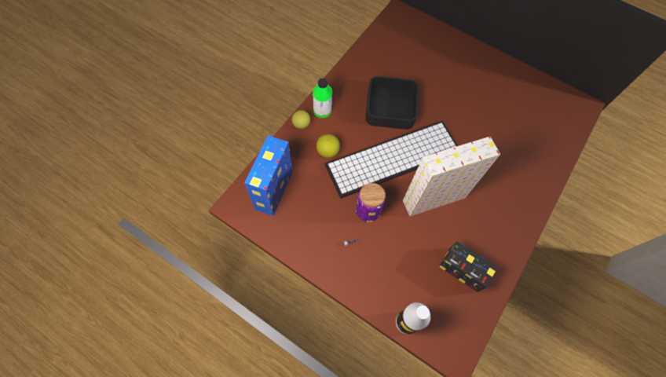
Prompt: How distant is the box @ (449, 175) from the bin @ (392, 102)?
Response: about 0.48 m

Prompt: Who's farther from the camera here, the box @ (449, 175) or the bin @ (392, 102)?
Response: the bin

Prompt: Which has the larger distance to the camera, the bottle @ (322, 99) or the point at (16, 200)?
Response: the point at (16, 200)

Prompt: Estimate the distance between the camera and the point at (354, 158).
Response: about 1.36 m

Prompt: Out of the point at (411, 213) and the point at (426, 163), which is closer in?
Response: the point at (426, 163)

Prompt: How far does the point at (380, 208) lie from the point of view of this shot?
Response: about 1.21 m

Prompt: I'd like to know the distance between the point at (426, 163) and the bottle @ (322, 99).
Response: about 0.46 m

